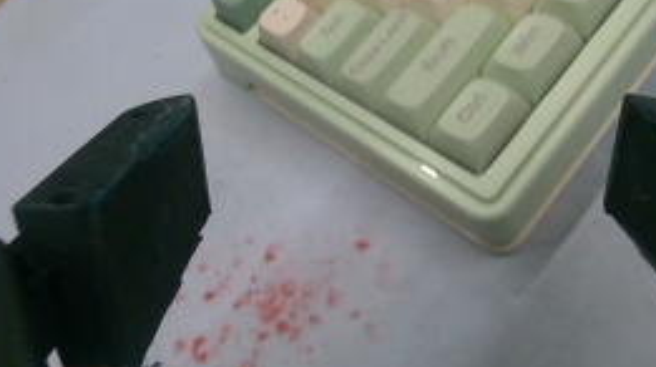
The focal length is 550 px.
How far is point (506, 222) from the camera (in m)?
0.134
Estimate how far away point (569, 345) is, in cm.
12.9
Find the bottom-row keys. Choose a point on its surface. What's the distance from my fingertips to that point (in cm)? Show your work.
Where the fingertips would meet: pixel (404, 140), depth ≈ 10.8 cm
Bottom-row keys: pixel (471, 109), depth ≈ 13.8 cm
Forward = object depth - fingertip depth = 13.8 - 10.8 = 3.0 cm
Right of the fingertips ≈ 1.8 cm
Down from the fingertips ≈ -0.9 cm
Total distance = √(forward² + right² + down²) = √(3.0² + 1.8² + (-0.9)²) = 3.6 cm
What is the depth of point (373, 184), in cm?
17.4
